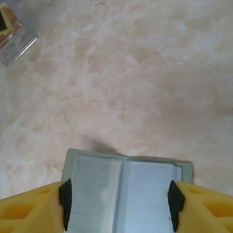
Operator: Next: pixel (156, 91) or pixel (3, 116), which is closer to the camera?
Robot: pixel (156, 91)
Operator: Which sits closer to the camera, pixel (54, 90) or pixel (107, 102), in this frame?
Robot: pixel (107, 102)
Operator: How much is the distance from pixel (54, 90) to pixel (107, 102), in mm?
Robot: 123
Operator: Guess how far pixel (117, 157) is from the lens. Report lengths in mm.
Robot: 251
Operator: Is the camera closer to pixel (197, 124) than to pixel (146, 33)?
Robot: yes
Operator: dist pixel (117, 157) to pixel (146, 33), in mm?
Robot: 197
